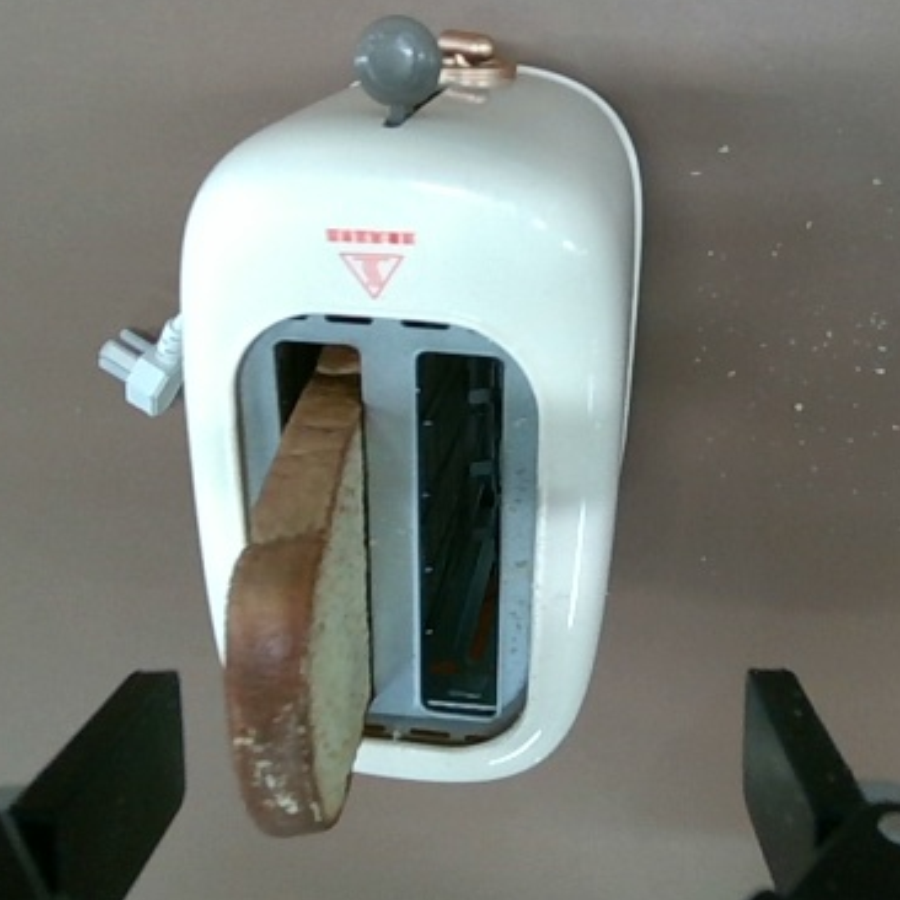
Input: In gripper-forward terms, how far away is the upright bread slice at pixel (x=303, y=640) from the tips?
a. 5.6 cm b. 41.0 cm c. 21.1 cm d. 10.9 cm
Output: a
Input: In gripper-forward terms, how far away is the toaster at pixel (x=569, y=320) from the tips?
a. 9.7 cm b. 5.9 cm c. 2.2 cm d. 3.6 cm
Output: a
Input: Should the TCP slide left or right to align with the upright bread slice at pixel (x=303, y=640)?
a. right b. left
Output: b
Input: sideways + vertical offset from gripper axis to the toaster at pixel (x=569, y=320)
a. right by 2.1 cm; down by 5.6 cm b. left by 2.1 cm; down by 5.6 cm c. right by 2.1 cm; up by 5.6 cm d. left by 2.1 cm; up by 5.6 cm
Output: c
